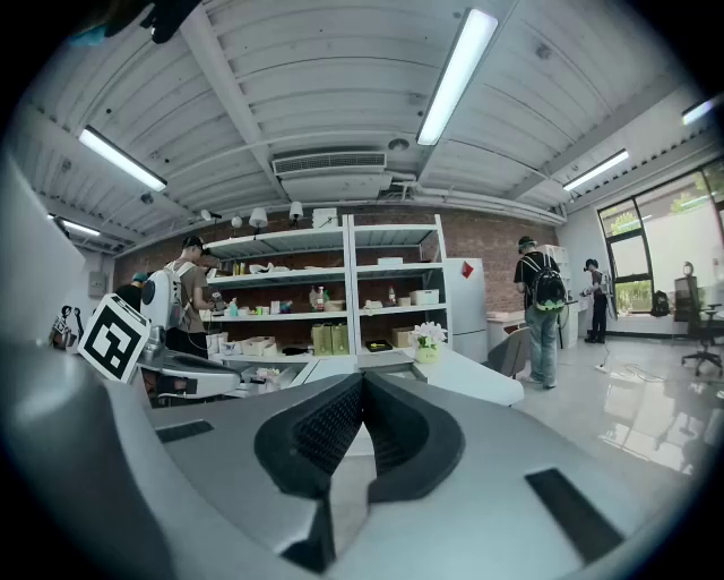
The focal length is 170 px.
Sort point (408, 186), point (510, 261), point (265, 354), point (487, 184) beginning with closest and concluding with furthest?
1. point (265, 354)
2. point (408, 186)
3. point (487, 184)
4. point (510, 261)

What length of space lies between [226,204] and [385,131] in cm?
271.4

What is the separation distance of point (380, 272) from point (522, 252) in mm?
1902

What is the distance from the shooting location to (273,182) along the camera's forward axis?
1.855 m

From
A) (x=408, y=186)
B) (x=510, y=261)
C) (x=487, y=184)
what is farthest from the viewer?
(x=510, y=261)

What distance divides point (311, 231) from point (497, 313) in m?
2.853

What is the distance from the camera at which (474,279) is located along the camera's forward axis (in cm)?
175.6

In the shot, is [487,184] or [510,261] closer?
[487,184]

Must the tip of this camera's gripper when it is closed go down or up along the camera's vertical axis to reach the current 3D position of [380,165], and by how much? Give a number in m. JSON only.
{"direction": "up", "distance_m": 1.438}

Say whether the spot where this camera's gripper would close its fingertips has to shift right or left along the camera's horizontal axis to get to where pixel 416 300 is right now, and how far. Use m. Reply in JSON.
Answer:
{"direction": "right", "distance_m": 0.541}

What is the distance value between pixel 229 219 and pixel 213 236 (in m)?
0.399

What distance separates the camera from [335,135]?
57.94 inches

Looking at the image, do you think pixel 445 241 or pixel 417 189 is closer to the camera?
pixel 417 189

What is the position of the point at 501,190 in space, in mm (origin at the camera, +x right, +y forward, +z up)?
(2530, 2371, 1820)

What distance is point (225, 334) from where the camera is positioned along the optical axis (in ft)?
5.569

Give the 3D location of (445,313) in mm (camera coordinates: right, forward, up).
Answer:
(861, 1700, -241)

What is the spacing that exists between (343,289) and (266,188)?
1928 millimetres

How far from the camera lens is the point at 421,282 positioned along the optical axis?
2308 mm

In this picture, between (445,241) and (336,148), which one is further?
(445,241)

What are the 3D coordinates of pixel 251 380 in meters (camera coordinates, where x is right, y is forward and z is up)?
(-1.068, 1.363, -0.859)

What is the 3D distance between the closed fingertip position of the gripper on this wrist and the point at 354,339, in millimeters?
1535

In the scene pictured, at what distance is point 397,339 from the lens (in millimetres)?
1674

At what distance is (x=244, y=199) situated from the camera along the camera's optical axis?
2.303 m

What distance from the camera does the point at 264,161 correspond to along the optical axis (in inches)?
57.62

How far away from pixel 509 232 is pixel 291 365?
4081 mm

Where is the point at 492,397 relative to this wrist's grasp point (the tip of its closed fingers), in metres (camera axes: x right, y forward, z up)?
(0.403, 0.295, -0.274)

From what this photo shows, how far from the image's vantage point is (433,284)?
1989 mm
